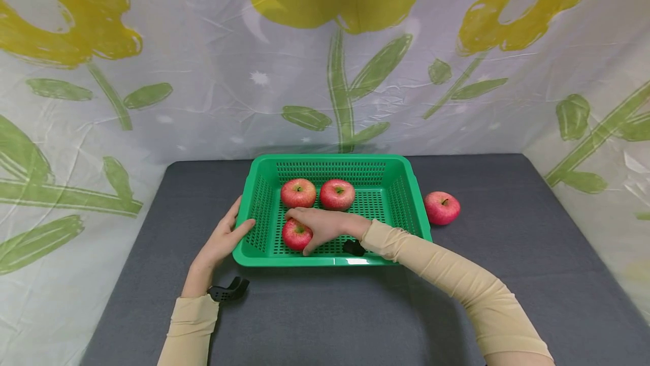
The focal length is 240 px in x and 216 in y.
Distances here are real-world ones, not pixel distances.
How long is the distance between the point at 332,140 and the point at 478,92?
0.330 meters

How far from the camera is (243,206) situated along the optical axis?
465 millimetres

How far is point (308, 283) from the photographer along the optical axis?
19.12 inches

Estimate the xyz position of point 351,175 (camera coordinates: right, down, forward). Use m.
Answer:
(0.051, -0.021, 0.594)

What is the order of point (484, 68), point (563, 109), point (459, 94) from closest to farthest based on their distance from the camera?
1. point (484, 68)
2. point (459, 94)
3. point (563, 109)

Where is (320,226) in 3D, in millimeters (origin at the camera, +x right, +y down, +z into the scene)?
(-17, 82, 420)

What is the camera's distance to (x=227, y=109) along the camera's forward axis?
0.475 metres

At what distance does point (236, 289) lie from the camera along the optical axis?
1.341 feet

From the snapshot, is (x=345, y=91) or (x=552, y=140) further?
(x=552, y=140)

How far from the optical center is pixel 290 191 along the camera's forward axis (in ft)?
1.722

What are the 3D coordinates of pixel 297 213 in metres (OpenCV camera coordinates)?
(-0.061, 0.062, 0.455)

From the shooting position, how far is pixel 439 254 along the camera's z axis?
34.2cm

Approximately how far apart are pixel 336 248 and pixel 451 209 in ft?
0.875

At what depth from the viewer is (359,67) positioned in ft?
1.349

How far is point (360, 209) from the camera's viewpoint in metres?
0.581

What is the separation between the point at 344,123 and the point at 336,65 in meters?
0.166

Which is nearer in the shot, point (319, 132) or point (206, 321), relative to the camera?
point (206, 321)

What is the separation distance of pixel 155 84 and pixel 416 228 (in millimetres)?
542

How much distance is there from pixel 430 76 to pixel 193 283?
0.553m

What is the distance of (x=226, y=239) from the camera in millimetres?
401

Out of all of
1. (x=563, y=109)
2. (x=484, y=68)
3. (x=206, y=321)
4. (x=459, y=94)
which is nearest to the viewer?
(x=206, y=321)

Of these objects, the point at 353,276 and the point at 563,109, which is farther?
the point at 563,109

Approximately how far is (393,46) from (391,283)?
0.473 m
